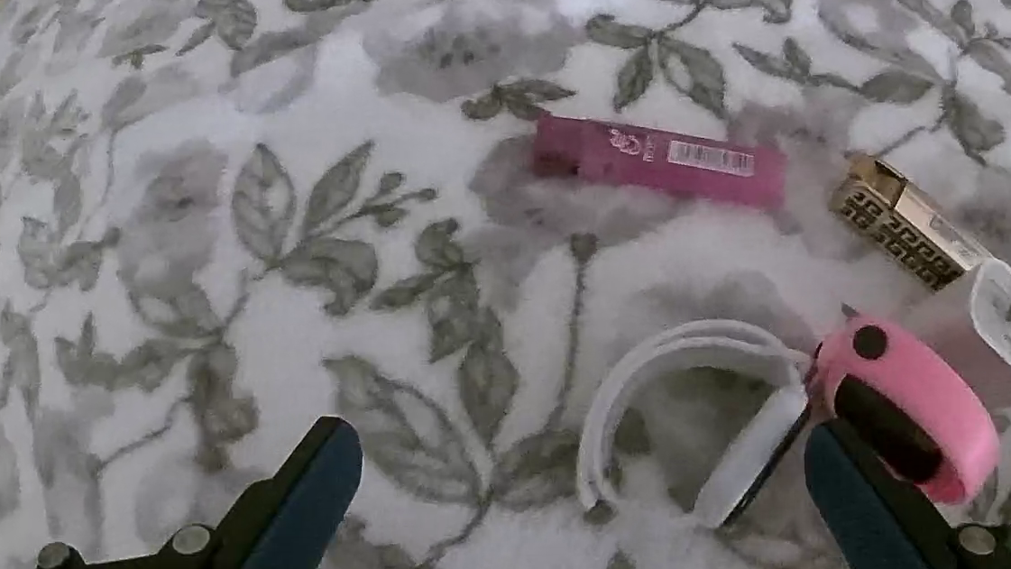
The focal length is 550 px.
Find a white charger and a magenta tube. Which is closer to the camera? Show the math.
White charger: pixel (1006, 334), depth ≈ 11.4 cm
Magenta tube: pixel (659, 163), depth ≈ 16.5 cm
Compare the depths: 11.4 < 16.5
Answer: white charger
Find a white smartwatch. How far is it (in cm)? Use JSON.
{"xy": [753, 455], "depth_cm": 11.7}
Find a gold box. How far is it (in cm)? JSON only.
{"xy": [898, 226], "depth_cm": 15.4}
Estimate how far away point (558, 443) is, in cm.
14.6
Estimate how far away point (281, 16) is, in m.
0.206
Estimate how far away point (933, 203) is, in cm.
15.1
